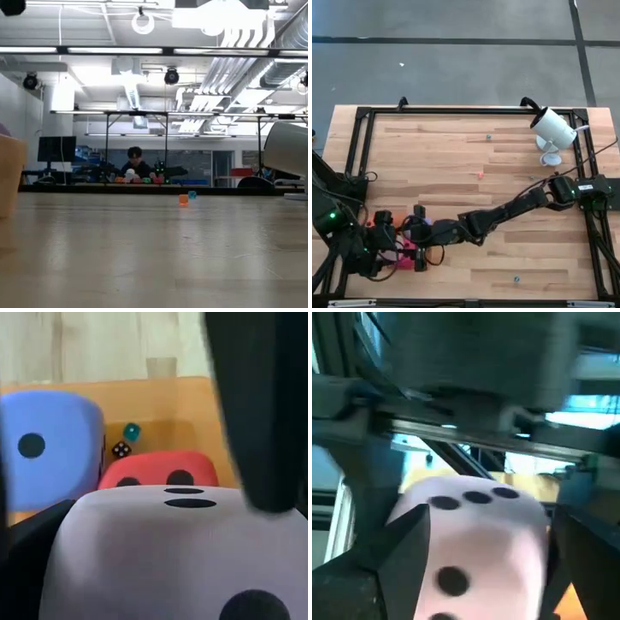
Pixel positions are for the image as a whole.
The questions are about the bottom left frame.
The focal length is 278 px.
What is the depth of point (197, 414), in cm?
29.2
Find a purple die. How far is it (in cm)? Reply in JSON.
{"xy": [45, 448], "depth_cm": 18.8}
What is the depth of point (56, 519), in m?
0.087
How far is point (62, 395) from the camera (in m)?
0.198
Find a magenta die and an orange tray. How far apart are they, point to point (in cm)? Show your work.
Magenta die: at (156, 473), depth ~ 19.1 cm
Orange tray: at (161, 402), depth ~ 29.2 cm
Difference in the image plane ~ 7.3 cm
Depth difference = 29.2 - 19.1 = 10.1 cm
Total distance = sqrt(difference in the image plane**2 + depth difference**2) = sqrt(7.3**2 + 10.1**2) = 12.5 cm
